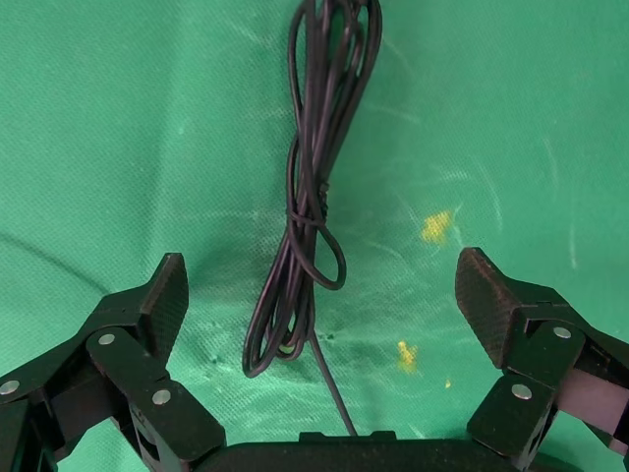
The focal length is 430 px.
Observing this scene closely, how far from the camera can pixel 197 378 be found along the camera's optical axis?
16.5 centimetres

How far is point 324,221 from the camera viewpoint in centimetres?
15.6

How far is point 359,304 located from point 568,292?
0.104 meters

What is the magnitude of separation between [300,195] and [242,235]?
0.027 metres

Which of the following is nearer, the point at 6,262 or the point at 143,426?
the point at 143,426

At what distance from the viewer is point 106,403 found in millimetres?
98

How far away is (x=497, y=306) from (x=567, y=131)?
10.8 cm

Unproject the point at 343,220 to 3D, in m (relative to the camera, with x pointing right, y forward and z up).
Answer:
(0.011, 0.169, 0.006)

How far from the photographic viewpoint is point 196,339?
0.532 feet

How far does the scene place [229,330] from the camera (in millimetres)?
165

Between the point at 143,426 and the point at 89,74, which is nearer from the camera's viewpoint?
the point at 143,426

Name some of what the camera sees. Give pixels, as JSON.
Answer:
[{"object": "cord", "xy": [313, 196]}]

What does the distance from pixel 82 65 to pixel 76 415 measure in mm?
107

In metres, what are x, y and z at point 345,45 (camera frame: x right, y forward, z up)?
(0.010, 0.144, 0.063)

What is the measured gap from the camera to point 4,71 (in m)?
0.129

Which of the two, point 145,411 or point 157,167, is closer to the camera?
point 145,411

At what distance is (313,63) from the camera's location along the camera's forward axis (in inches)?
5.62

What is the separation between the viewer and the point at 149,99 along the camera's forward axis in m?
0.142
